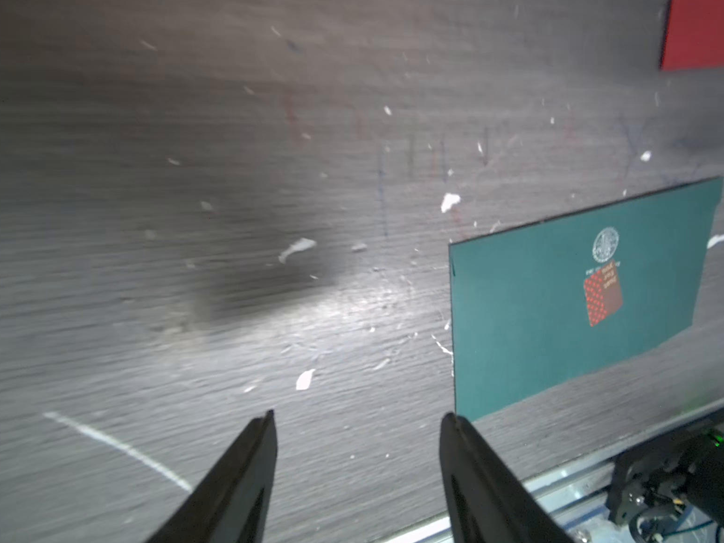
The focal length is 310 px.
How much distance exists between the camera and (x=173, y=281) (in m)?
0.12

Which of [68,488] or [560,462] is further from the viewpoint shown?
[560,462]

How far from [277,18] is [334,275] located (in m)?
0.09

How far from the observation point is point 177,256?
0.11 metres

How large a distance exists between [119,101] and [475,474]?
142 millimetres

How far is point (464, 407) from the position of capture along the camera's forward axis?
0.622ft

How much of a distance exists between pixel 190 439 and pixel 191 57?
0.458ft

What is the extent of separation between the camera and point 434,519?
0.679 ft

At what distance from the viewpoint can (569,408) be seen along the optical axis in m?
0.23

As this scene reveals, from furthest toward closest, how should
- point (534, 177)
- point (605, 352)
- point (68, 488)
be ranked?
point (605, 352) → point (534, 177) → point (68, 488)

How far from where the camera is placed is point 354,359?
6.05 inches

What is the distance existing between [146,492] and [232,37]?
0.567 ft

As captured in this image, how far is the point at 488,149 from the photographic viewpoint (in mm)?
149

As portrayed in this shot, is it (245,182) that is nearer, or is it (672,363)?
(245,182)

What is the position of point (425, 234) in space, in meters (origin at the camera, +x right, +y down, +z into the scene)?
(0.030, -0.017, 0.149)

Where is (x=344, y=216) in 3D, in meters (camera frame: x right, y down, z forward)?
(-0.008, -0.022, 0.132)

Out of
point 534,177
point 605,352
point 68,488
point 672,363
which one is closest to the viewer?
point 68,488

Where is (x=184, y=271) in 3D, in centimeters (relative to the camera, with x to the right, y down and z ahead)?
(-6.7, 0.0, 11.6)

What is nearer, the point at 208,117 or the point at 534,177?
the point at 208,117

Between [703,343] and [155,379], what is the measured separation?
0.39 metres

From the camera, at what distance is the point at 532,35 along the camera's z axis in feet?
0.46

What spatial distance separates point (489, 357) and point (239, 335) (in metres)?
0.14

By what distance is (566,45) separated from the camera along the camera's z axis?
0.15 meters
